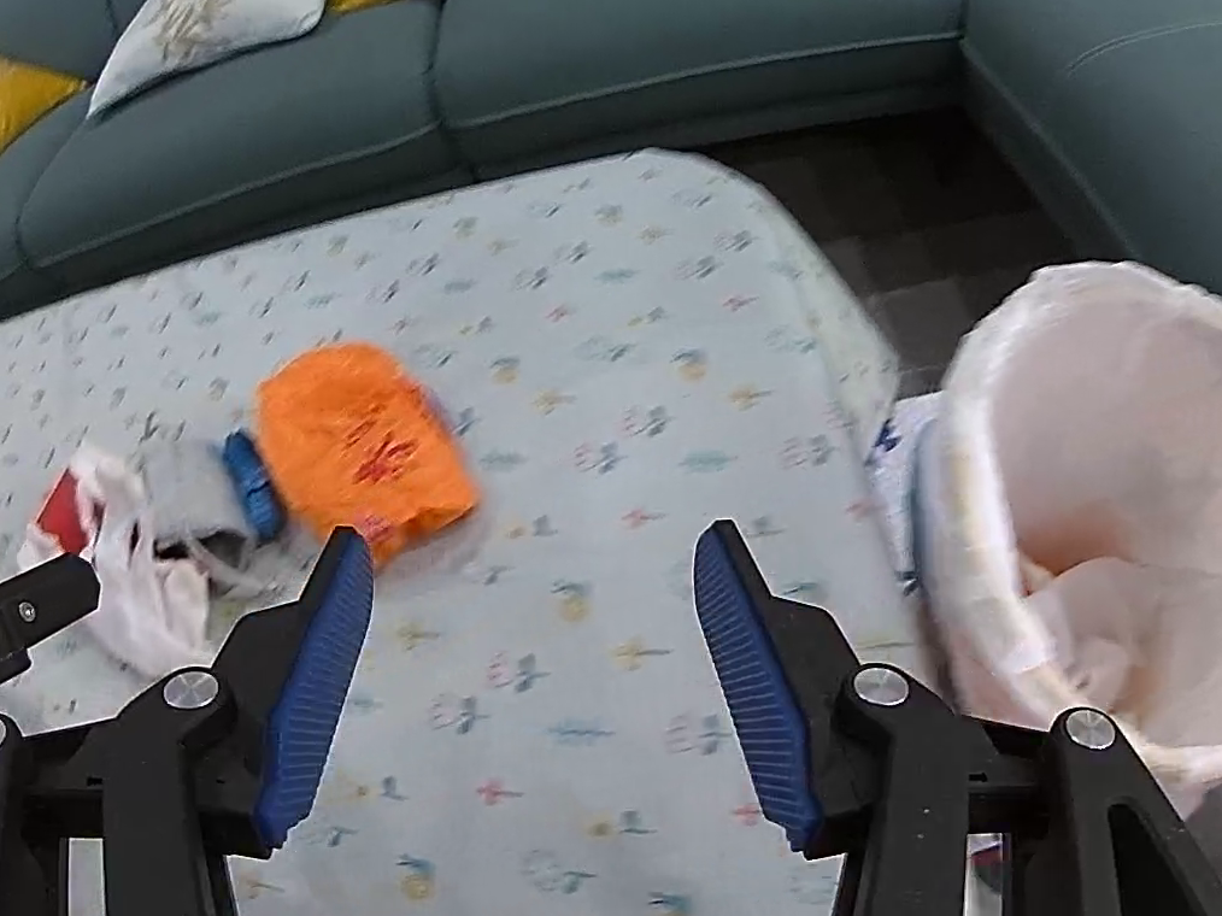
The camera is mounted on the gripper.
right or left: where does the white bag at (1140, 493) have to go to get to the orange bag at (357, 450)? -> left
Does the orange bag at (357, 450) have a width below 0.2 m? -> Yes.
